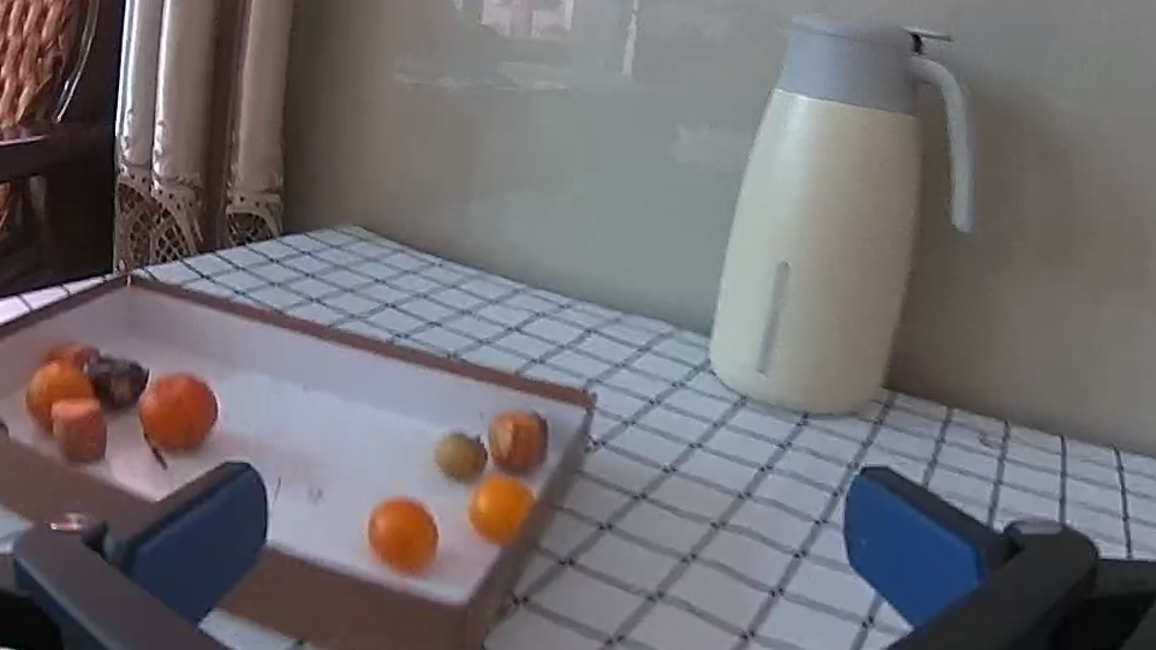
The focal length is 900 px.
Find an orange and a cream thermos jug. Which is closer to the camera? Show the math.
Orange: at (403, 531), depth ≈ 37.2 cm
Cream thermos jug: at (830, 189), depth ≈ 56.6 cm
Compare the depths: 37.2 < 56.6
Closer: orange
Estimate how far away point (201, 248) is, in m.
0.904
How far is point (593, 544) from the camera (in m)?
0.424
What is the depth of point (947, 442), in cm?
57.3
